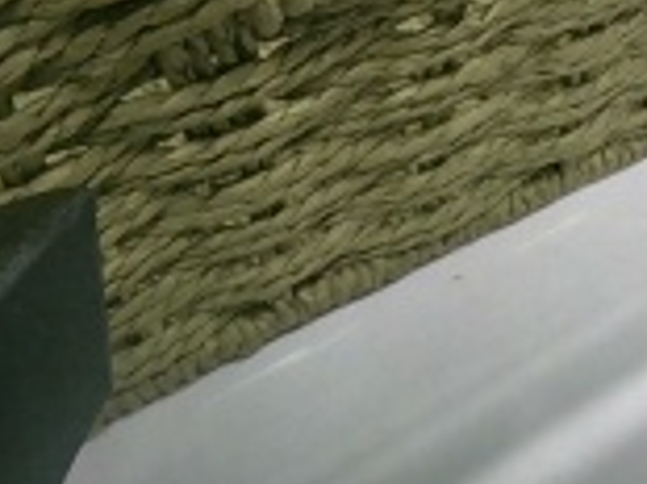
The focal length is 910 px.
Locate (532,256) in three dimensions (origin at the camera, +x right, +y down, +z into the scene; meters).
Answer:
(0.039, 0.003, 0.165)

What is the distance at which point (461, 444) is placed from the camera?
142mm

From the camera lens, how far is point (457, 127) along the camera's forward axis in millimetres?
140

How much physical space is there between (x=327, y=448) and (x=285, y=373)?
1.6cm

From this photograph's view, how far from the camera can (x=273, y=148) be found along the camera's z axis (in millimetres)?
123

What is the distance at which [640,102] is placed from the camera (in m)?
0.166

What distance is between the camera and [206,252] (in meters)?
0.134

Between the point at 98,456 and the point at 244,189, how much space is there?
0.052m

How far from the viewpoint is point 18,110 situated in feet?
0.332

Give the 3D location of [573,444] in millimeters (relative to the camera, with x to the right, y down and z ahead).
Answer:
(40, 32, 141)

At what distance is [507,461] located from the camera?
140 mm

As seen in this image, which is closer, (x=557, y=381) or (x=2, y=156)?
(x=2, y=156)

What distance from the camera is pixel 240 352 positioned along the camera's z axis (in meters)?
0.153

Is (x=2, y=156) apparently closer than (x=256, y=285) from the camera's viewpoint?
Yes

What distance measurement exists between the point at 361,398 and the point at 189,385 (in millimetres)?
29

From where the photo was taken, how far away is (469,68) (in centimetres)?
13.2

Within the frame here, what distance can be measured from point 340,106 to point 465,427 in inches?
2.19

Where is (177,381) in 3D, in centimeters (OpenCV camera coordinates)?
(-2.4, 2.3, 14.9)

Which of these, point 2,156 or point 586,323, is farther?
point 586,323

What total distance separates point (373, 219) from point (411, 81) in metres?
0.027

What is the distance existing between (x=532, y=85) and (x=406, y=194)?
0.087 feet
